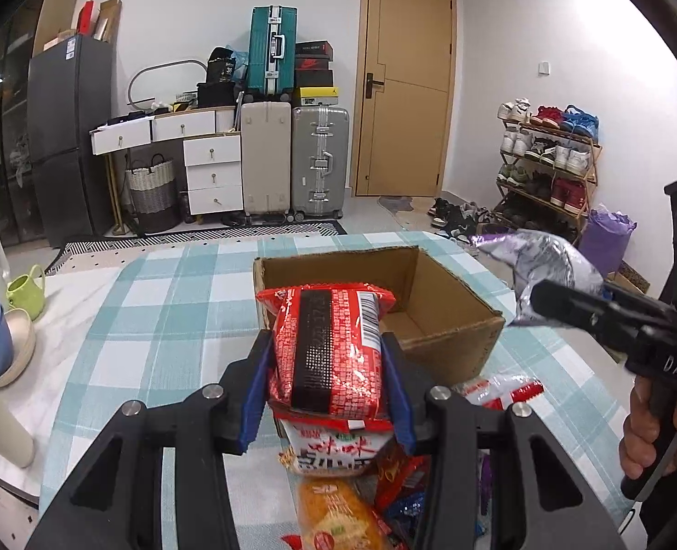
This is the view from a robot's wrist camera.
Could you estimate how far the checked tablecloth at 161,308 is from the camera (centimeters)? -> 40.7
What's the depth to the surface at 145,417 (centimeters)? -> 6.0
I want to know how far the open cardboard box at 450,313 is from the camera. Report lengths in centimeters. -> 35.3
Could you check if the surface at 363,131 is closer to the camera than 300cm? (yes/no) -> yes
